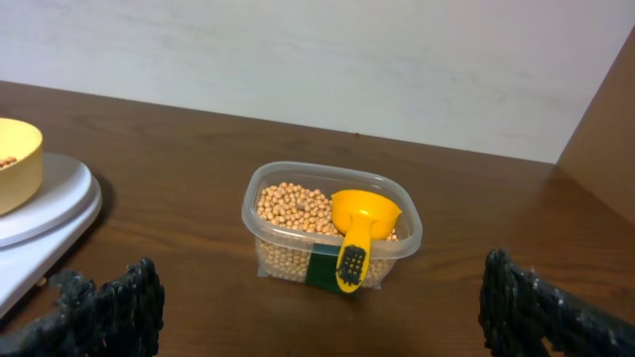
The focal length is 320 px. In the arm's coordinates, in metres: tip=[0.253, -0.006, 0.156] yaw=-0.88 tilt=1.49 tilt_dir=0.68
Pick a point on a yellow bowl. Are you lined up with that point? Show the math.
Yellow bowl: pixel (21, 135)
Going straight down, the gripper lands: below the image
Error right in the image: about -0.271 m
Error up in the image: about 0.214 m
Image right, in the arm's axes = (cos(yaw), sin(yaw)) = (cos(-0.88), sin(-0.88)) = (0.637, -0.771)
Image up, in the arm's axes = (-sin(yaw), cos(yaw)) = (0.771, 0.637)
Move = error right * image right + error up * image up = -0.271 * (0.637, -0.771) + 0.214 * (0.771, 0.637) = (-0.008, 0.345) m
Target = tip + move = (0.253, -0.006) + (-0.008, 0.345) = (0.245, 0.339) m
Distance to move = sqrt((-0.008)^2 + 0.345^2) = 0.345 m
Lined up (within 0.02 m)? 0.345 >= 0.02, so no
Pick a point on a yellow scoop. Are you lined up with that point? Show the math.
Yellow scoop: pixel (364, 213)
Going straight down, the gripper lands: below the image
Error right in the image: about 0.057 m
Error up in the image: about 0.176 m
Image right, in the arm's axes = (cos(yaw), sin(yaw)) = (cos(-0.88), sin(-0.88)) = (0.637, -0.771)
Image up, in the arm's axes = (-sin(yaw), cos(yaw)) = (0.771, 0.637)
Move = error right * image right + error up * image up = 0.057 * (0.637, -0.771) + 0.176 * (0.771, 0.637) = (0.172, 0.068) m
Target = tip + move = (0.253, -0.006) + (0.172, 0.068) = (0.425, 0.062) m
Distance to move = sqrt(0.172^2 + 0.068^2) = 0.185 m
Lined up (within 0.02 m)? 0.185 >= 0.02, so no
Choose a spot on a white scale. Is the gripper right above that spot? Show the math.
White scale: pixel (43, 227)
Going straight down, the gripper lands: below the image
Error right in the image: about -0.211 m
Error up in the image: about 0.142 m
Image right, in the arm's axes = (cos(yaw), sin(yaw)) = (cos(-0.88), sin(-0.88)) = (0.637, -0.771)
Image up, in the arm's axes = (-sin(yaw), cos(yaw)) = (0.771, 0.637)
Move = error right * image right + error up * image up = -0.211 * (0.637, -0.771) + 0.142 * (0.771, 0.637) = (-0.025, 0.253) m
Target = tip + move = (0.253, -0.006) + (-0.025, 0.253) = (0.228, 0.247) m
Distance to move = sqrt((-0.025)^2 + 0.253^2) = 0.254 m
Lined up (within 0.02 m)? 0.254 >= 0.02, so no
